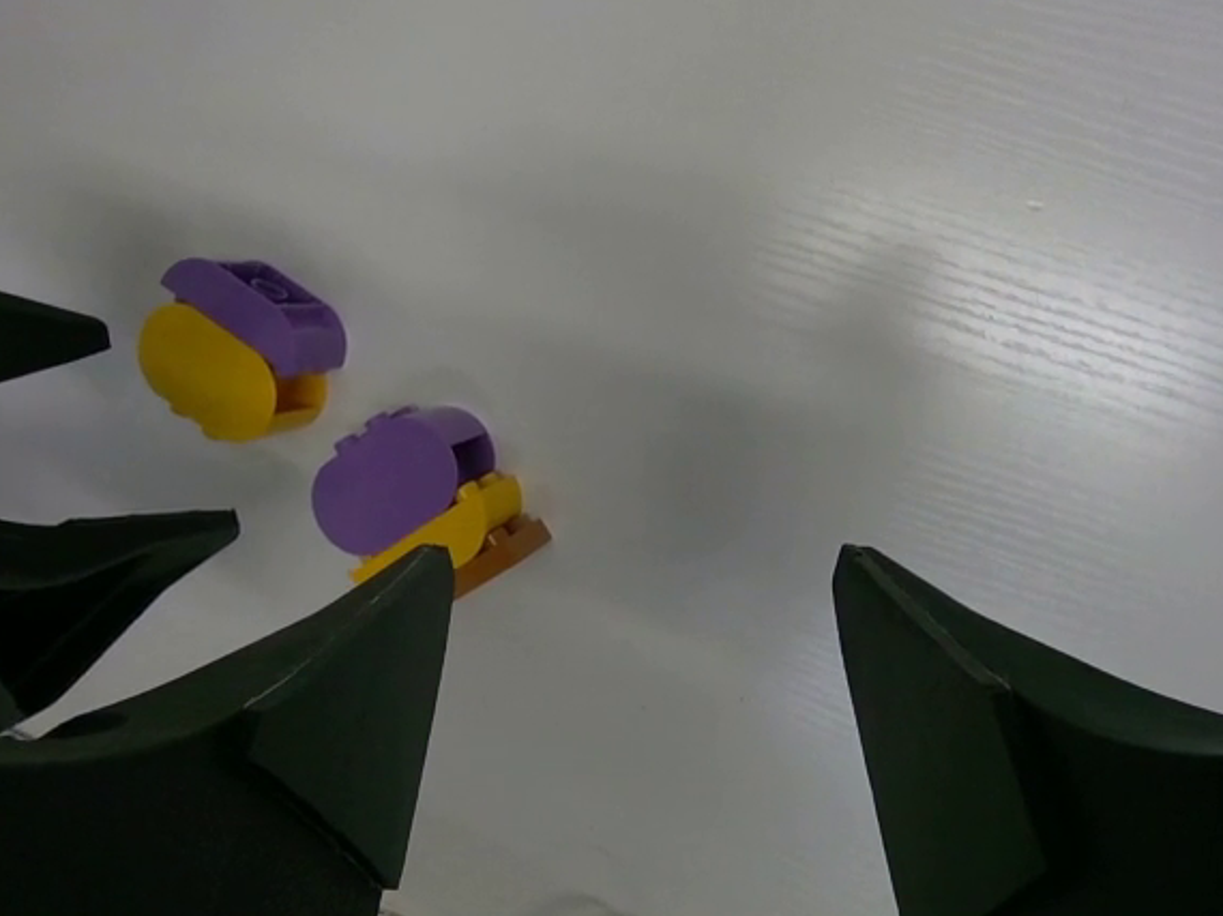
<question>Drag the purple lego at [243, 297] horizontally toward the nearest side edge of the frame. Which of its sides is at the front, left or right?
1) right 2) left</question>
<answer>2) left</answer>
<question>If a marble started at the rounded purple block at [395, 473] and rolled straight toward the right edge of the photo, would it cross the photo's centre line?
1) yes 2) no</question>
<answer>1) yes</answer>
<question>Sorting by position in the frame with the lowest in the image listed first, which of the rounded purple block at [395, 473] or the purple lego at [243, 297] comes first?
1) the purple lego 2) the rounded purple block</question>
<answer>2) the rounded purple block</answer>
